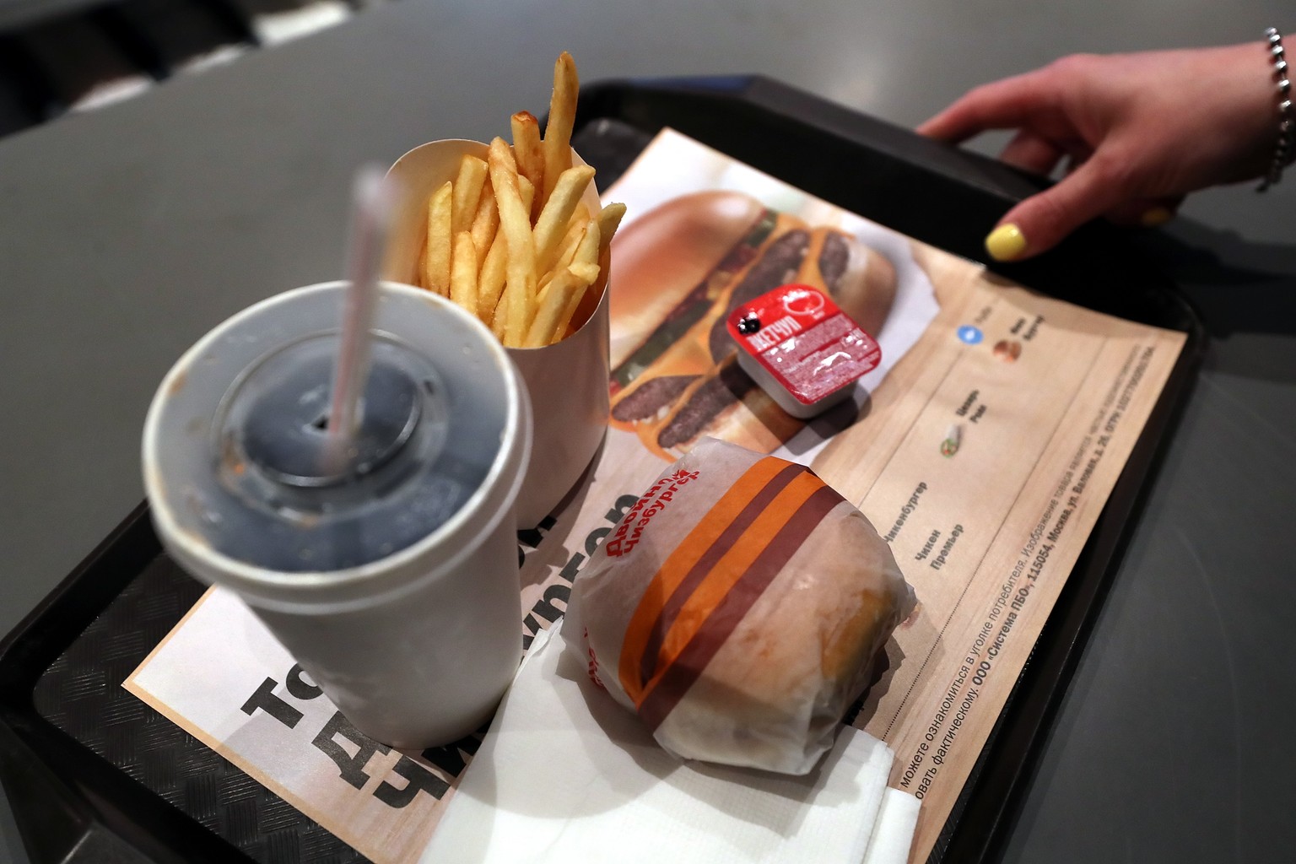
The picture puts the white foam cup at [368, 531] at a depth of 20.8 centimetres.
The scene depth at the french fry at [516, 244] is 29.1 centimetres.
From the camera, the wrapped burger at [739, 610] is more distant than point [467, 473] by 6.2 centimetres.
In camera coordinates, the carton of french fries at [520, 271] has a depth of 29.0 centimetres.
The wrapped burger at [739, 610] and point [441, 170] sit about 18.2 centimetres from each other.
